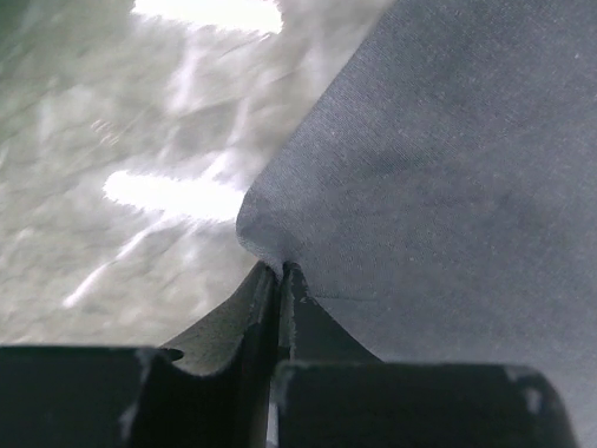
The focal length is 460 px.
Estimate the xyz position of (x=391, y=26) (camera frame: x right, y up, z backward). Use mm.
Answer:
(25, 53, -122)

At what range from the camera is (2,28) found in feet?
0.423

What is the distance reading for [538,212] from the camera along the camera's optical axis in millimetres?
137

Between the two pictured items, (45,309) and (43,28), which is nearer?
(43,28)

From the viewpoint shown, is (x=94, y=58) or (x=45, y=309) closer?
(x=94, y=58)

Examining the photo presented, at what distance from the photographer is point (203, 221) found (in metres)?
0.148

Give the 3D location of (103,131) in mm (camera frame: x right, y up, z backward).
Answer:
(-59, 28, -139)

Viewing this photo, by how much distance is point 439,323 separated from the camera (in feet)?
0.500

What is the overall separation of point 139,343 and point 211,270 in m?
0.042

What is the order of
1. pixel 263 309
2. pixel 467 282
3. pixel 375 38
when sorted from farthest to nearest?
pixel 467 282
pixel 375 38
pixel 263 309

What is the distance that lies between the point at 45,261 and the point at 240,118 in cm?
8.5

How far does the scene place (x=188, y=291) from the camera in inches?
6.23

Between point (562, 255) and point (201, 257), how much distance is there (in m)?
0.114

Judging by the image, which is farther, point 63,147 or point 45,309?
point 45,309

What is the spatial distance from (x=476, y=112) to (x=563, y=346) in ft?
0.282

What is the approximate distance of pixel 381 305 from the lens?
15.1cm

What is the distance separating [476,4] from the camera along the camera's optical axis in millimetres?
117

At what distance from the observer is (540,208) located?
13.7cm

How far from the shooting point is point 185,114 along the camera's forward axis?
0.135m

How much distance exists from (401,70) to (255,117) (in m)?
0.043

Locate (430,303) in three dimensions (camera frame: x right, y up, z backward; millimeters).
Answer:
(43, -26, -150)

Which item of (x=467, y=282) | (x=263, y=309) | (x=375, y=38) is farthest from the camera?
(x=467, y=282)

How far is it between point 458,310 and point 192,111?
0.104 m
